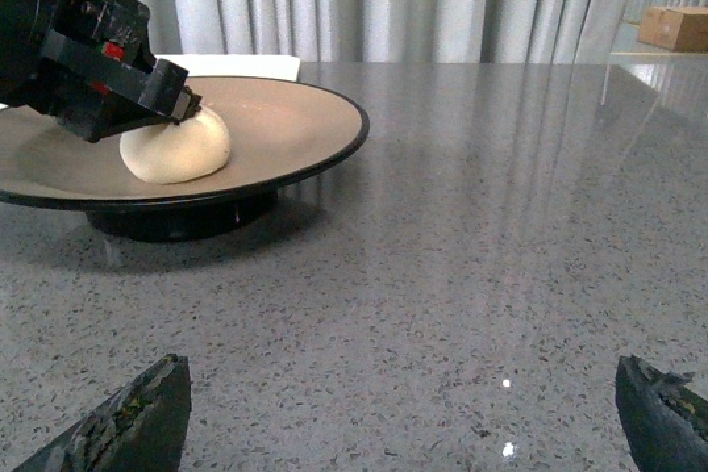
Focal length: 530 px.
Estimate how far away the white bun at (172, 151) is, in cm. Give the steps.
Physical size ≈ 5.8 cm
Edge pixels: (127, 166), (228, 133)
Size in pixels = √((228 - 127)² + (166 - 133)²) = 106 px
Depth = focal length × physical size / size in pixels = 530 × 5.8 / 106 = 29.0 cm
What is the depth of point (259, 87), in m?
0.38
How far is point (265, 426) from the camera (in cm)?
17.1
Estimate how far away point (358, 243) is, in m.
0.28
